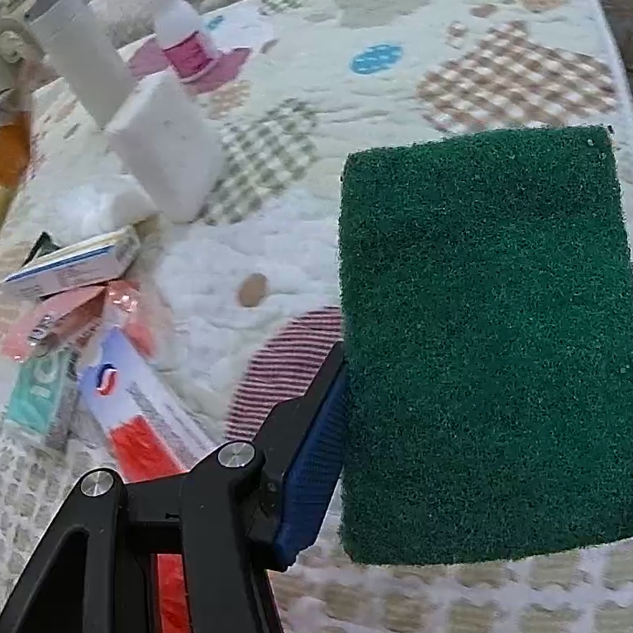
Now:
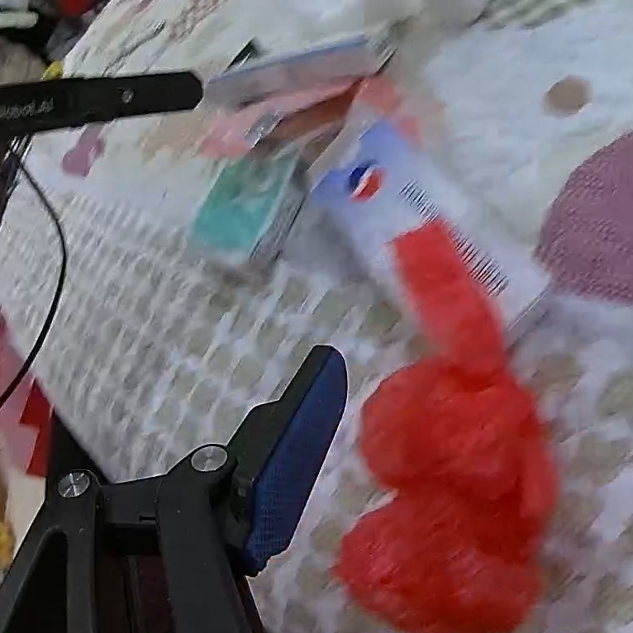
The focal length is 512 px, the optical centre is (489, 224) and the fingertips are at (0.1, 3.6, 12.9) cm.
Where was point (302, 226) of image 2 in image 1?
[81, 410]
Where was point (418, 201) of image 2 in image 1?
[137, 397]
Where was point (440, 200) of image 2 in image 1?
[152, 396]
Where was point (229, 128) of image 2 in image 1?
[22, 326]
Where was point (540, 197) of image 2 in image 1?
[229, 385]
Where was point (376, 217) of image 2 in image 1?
[113, 410]
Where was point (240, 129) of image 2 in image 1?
[28, 328]
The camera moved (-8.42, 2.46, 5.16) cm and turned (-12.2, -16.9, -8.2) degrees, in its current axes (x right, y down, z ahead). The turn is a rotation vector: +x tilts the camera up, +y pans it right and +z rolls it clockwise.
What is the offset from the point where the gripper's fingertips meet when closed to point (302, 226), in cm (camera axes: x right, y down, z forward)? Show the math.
Same point in image 1: (81, 410)
Lens distortion: too large to triangulate
Depth ≈ 24.8 cm
Right of the camera ≈ -9.6 cm
Down from the camera ≈ 0.1 cm
From the fingertips = (right, down, depth) − fingertips = (-9.6, 0.1, 24.8) − (0.1, 3.6, 12.9) = (-9.7, -3.5, 11.9) cm
Would the fingertips close on that exact spot? no
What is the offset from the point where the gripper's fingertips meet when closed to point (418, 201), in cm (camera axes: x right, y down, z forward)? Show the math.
Same point in image 1: (137, 397)
Lens distortion: too large to triangulate
Depth ≈ 19.8 cm
Right of the camera = (x − centre x) × depth ÷ focal length = (418 − 489) × 19.8 ÷ 512 = -2.7 cm
Down from the camera = (y − centre y) × depth ÷ focal length = (201 − 224) × 19.8 ÷ 512 = -0.9 cm
From the fingertips = (right, down, depth) − fingertips = (-2.7, -0.9, 19.8) − (0.1, 3.6, 12.9) = (-2.8, -4.5, 6.9) cm
Would the fingertips close on that exact spot? no
